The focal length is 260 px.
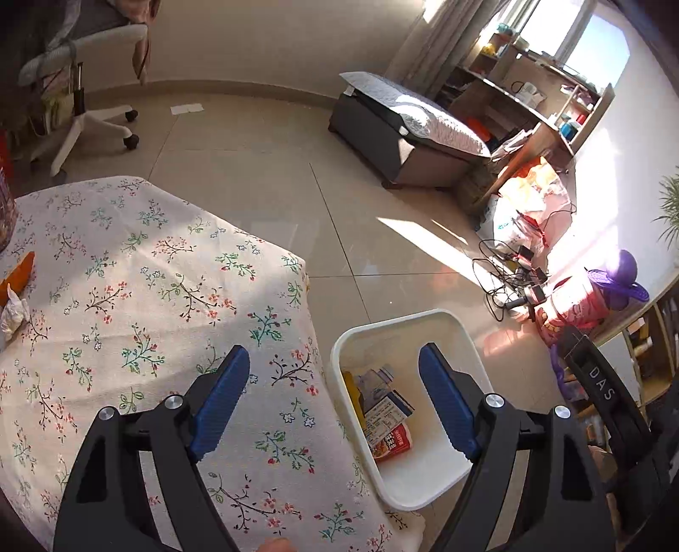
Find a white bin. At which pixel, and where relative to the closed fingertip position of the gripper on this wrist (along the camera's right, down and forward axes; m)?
(458, 331), offset (0.186, 0.041, 0.226)

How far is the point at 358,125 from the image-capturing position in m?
1.06

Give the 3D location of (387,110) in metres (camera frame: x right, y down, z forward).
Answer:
(0.215, -0.701, 0.893)

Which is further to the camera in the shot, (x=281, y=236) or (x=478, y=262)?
(x=478, y=262)

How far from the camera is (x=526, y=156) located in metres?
0.93

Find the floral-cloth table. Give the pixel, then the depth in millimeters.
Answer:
[140, 272], 232 millimeters

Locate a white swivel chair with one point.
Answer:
(85, 123)

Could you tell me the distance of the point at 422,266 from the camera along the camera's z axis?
2.767 feet

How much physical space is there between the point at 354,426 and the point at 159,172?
90.2cm

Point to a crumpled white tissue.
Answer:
(13, 316)

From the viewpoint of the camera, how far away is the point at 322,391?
0.23m

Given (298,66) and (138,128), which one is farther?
(298,66)

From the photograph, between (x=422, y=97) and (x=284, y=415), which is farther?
(x=422, y=97)

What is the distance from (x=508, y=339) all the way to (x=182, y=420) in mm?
1043

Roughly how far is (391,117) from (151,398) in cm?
112.0

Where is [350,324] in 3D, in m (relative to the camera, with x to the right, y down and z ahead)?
(0.037, 0.102, 0.616)

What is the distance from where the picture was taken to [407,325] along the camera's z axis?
33.3 centimetres

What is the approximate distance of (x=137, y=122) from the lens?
0.79 meters

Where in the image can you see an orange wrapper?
(19, 274)

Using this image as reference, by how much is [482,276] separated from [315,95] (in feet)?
4.79

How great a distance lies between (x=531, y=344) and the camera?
0.86 meters

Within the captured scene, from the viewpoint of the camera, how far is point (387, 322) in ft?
1.02
